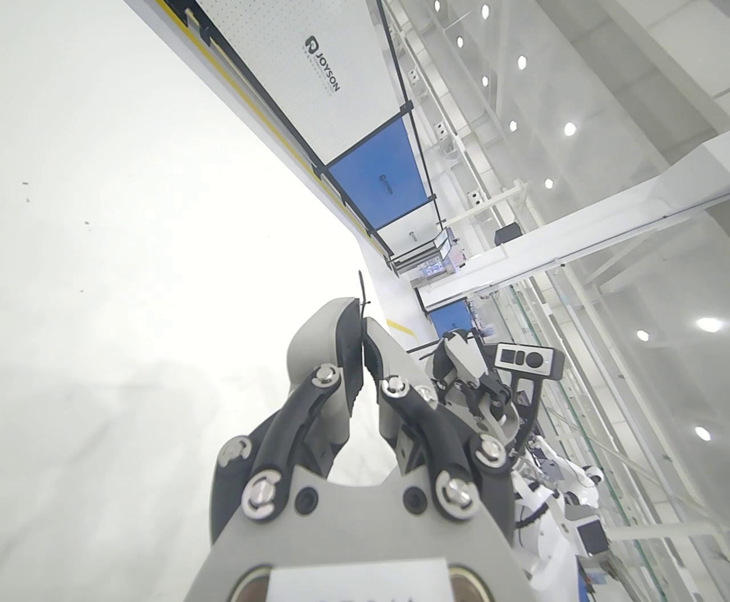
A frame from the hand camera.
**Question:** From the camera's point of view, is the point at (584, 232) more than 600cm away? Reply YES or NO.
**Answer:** NO

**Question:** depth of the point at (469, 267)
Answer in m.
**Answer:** 4.276m

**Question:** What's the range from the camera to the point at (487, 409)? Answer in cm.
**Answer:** 24.3cm

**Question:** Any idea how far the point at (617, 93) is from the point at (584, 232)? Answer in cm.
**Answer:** 183.6cm

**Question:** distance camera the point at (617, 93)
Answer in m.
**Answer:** 3.248m

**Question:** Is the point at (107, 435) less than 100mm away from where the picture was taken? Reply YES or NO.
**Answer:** NO

